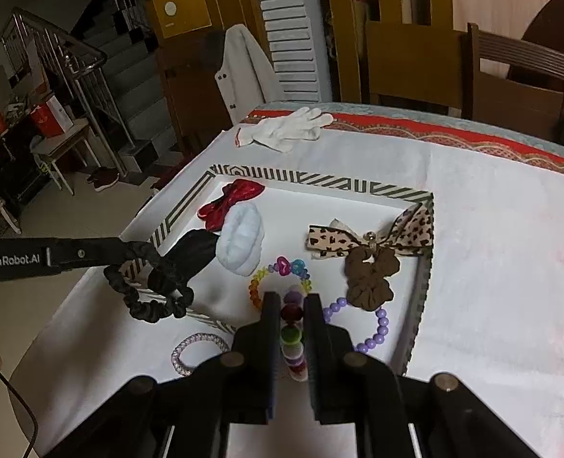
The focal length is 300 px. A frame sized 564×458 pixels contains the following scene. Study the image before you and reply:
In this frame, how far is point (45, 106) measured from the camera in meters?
1.809

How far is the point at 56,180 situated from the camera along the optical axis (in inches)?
91.59

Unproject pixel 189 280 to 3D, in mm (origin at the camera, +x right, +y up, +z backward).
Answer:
(-114, -63, -351)

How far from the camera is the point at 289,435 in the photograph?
213 mm

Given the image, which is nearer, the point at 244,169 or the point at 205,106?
the point at 244,169

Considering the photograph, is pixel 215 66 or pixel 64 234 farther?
pixel 64 234

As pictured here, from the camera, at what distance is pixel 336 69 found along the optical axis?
1135 millimetres

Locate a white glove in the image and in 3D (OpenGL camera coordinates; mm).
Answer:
[285, 128], at (6, 193, -550)

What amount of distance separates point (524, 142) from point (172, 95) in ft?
3.953

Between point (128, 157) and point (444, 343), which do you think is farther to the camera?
point (128, 157)

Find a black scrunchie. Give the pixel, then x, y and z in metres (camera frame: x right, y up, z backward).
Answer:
(150,289), at (-0.153, -0.070, -0.315)

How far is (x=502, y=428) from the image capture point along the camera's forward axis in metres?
0.043

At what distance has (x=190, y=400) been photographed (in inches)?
2.43

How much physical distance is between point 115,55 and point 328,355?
3.461 metres

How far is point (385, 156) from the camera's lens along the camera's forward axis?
17.77 inches

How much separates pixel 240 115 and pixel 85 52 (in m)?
1.580

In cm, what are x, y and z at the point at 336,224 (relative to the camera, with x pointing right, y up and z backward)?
(6.2, 0.5, -32.9)

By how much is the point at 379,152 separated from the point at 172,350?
42.1 cm

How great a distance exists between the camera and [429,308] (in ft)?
0.885
